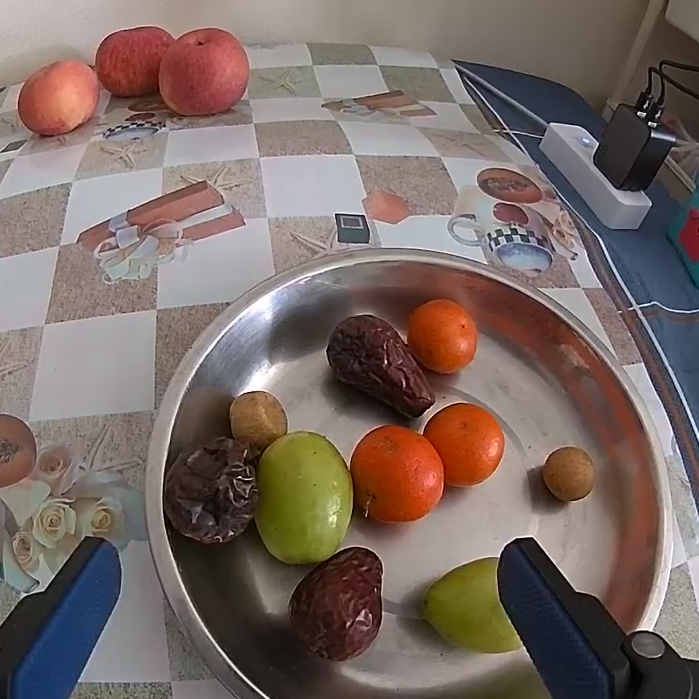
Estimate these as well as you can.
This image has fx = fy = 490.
[request] Would the orange at (398, 479) turn out too wide for fingers spreading to 5.6 cm?
[reply] No.
[request] Looking through the camera, how would the orange at (398, 479) have to move, left/right, up/down and forward/back, to end up at the green fruit at (305, 483)?
[reply] 3.4 cm to the left; 0.0 cm down; 0.4 cm back.
